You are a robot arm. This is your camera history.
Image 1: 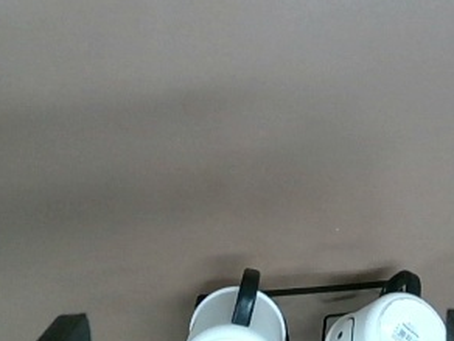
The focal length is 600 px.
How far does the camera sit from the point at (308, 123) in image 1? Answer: About 61.7 cm
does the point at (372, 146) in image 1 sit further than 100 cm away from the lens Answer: No
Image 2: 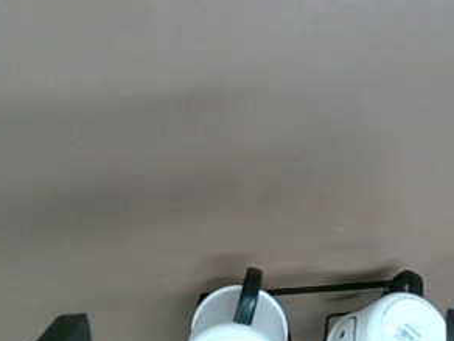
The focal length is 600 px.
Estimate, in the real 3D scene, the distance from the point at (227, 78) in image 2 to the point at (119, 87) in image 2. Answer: About 11.1 cm
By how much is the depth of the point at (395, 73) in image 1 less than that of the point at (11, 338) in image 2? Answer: 11.9 cm
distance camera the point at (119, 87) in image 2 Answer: About 62.6 cm
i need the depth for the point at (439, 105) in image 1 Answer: About 59.8 cm
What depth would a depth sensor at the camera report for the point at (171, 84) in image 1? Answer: About 62.0 cm
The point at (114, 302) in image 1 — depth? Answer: About 69.2 cm
